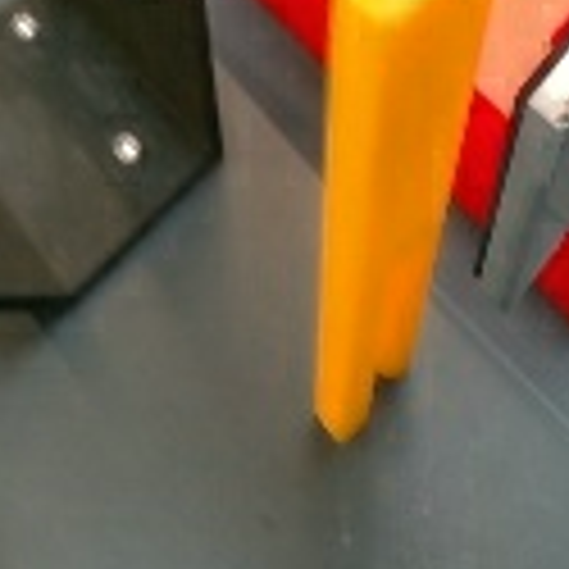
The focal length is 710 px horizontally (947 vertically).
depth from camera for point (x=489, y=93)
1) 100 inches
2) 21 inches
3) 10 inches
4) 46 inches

3) 10 inches

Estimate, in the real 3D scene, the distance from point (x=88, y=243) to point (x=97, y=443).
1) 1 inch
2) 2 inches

2) 2 inches

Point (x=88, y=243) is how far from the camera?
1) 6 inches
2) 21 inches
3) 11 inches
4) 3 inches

3) 11 inches

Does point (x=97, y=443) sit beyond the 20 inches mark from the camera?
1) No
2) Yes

1) No

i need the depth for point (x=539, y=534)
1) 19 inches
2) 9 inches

2) 9 inches

